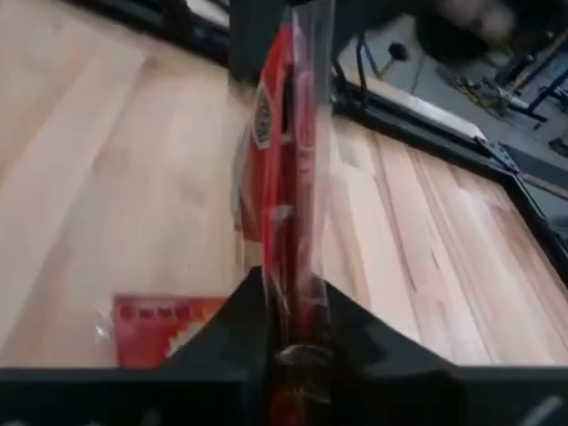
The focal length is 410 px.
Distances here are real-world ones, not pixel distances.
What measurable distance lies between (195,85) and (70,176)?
20.7cm

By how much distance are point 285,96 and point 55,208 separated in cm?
21.8

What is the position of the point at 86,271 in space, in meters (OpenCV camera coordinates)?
(-0.117, 0.035, 0.233)

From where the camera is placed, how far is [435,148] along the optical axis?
59.1cm

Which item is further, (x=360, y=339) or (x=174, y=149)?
(x=174, y=149)

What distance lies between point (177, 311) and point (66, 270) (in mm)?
69

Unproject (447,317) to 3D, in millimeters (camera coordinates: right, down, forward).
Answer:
(140, 90, 362)

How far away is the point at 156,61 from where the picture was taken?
44.0 centimetres

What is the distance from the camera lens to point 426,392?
47 millimetres

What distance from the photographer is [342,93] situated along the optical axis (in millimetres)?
546

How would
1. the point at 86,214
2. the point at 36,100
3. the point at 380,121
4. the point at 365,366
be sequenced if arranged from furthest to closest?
the point at 380,121 > the point at 36,100 > the point at 86,214 > the point at 365,366

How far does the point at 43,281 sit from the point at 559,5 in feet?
0.889

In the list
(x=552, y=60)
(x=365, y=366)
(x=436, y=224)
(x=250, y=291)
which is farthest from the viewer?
(x=552, y=60)

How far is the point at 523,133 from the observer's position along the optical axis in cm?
391.8

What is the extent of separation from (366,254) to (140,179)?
8.04 inches

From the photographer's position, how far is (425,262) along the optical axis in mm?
404

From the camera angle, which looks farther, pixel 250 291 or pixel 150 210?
pixel 150 210

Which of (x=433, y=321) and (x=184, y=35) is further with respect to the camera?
(x=184, y=35)

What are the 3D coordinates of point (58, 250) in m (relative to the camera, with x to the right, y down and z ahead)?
(-0.135, 0.022, 0.233)

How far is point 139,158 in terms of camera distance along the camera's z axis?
1.050 ft

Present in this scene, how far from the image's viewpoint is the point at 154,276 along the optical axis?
0.827 ft

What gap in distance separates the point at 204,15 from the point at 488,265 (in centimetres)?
44.0

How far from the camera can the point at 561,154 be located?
397.2cm
